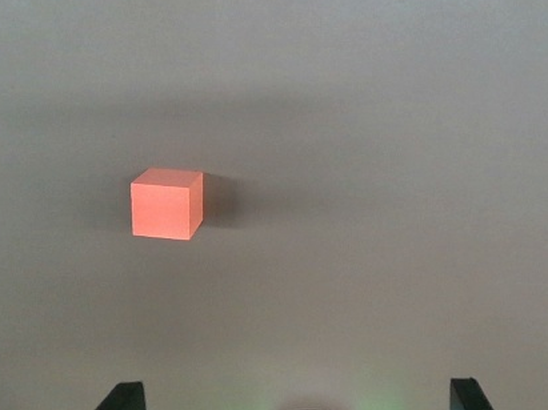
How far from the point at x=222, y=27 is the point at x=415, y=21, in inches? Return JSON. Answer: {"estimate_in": 8.0}
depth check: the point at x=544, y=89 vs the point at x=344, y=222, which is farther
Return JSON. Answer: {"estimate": "point at x=344, y=222"}
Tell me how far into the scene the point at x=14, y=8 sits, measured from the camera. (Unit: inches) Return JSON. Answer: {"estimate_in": 22.3}
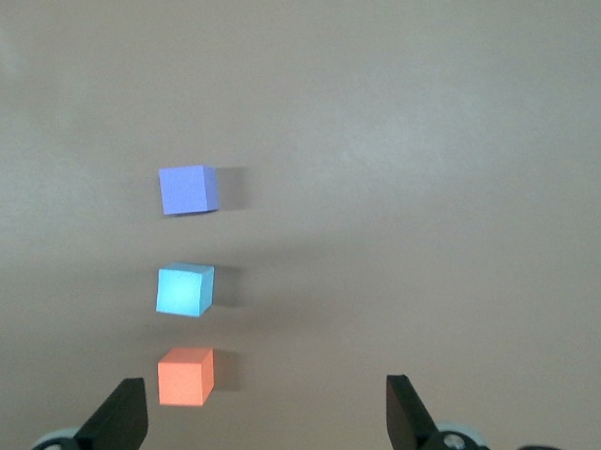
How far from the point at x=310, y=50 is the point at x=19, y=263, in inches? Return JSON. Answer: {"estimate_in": 21.4}
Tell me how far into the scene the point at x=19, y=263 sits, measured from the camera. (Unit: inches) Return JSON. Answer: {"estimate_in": 24.3}
